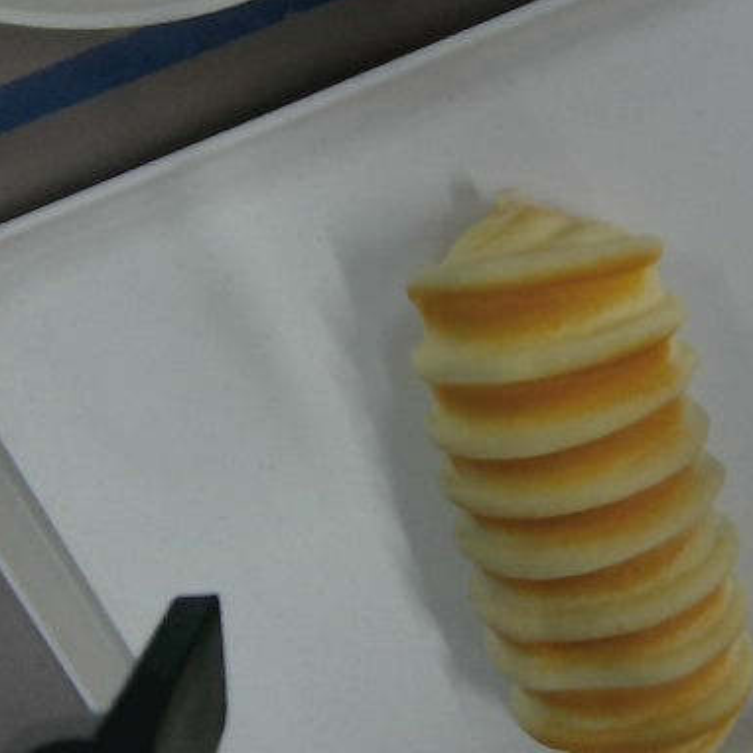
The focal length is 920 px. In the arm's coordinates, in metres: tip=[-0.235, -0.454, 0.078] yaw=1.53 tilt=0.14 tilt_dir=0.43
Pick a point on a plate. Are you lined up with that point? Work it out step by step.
Plate: at (158, 389)
Going straight down, the gripper lands at: (465, 479)
Gap right in the image ≈ -0.075 m
Gap up in the image ≈ 0.014 m
Image right, in the arm's axes = (cos(yaw), sin(yaw)) = (cos(1.53), sin(1.53)) = (0.041, 0.999)
Image up, in the arm's axes = (-sin(yaw), cos(yaw)) = (-0.999, 0.041)
Move = gap right · image right + gap up · image up = -0.075 · (0.041, 0.999) + 0.014 · (-0.999, 0.041) = (-0.017, -0.074) m
New position = tip + move = (-0.235, -0.454) + (-0.017, -0.074) = (-0.252, -0.528) m
Length of the move = √((-0.017)² + (-0.074)²) = 0.076 m
Lined up (within 0.02 m)? 0.076 ≥ 0.02, so no
